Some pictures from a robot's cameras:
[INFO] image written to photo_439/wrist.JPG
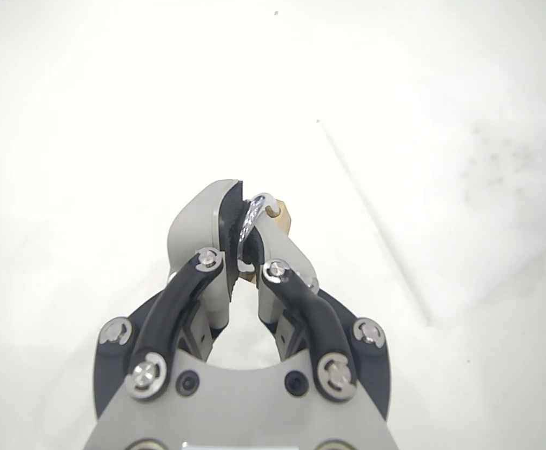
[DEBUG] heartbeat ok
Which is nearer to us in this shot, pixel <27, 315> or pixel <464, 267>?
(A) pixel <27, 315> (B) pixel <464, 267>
(A)
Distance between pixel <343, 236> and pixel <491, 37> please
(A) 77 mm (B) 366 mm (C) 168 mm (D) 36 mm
(B)
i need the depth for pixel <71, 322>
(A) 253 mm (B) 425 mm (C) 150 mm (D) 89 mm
(C)
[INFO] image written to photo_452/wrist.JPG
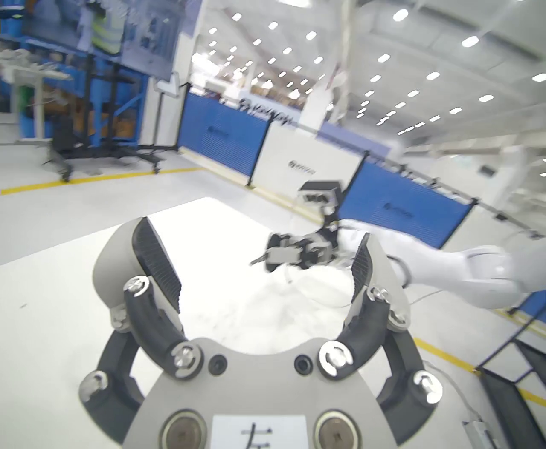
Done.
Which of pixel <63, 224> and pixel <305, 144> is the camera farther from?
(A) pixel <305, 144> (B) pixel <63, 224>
(A)
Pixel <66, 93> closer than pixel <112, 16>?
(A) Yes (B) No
(B)
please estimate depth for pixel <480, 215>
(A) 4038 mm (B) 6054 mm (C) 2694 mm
(C)
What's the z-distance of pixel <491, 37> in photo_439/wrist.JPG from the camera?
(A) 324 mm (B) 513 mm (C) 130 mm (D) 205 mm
(A)
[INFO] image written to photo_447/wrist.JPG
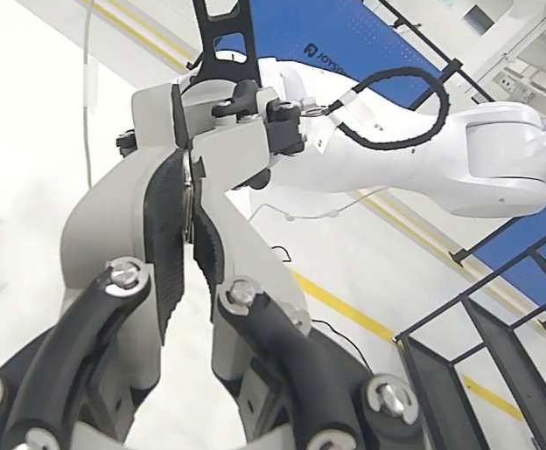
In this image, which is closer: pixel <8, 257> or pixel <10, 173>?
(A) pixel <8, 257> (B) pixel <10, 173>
(A)
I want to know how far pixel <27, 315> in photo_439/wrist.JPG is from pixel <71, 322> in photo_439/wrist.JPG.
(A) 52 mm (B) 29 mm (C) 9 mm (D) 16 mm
(B)
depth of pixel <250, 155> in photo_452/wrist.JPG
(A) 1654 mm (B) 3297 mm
(B)
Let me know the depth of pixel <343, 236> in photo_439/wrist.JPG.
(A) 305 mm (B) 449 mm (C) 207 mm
(C)
